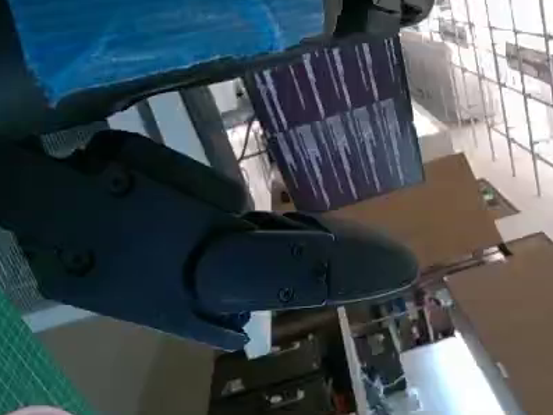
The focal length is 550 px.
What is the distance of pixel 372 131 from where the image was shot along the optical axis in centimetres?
133.7

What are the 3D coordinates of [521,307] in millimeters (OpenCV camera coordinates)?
(1348, 551, 2904)

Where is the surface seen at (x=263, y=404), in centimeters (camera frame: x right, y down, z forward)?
(-5.8, 106.1, 305.4)

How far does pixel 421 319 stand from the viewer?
11.994ft

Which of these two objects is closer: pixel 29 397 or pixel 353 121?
pixel 29 397

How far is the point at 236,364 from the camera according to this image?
3.44 m

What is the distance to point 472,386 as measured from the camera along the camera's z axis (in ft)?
9.90

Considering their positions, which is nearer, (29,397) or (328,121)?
(29,397)

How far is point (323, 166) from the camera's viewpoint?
1.39 m

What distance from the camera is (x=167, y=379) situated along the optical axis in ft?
9.03

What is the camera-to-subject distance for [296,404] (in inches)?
116.61

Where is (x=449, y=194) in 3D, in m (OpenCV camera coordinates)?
(1.343, -0.101, 4.129)

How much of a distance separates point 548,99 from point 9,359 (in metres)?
4.67

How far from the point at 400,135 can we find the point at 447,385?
7.299ft

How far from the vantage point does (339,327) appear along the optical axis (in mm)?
3546

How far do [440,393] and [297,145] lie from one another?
2.28 metres

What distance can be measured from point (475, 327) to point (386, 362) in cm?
62.1

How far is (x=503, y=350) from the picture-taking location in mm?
2687

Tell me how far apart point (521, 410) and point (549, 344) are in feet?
1.39

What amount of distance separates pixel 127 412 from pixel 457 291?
1927 millimetres
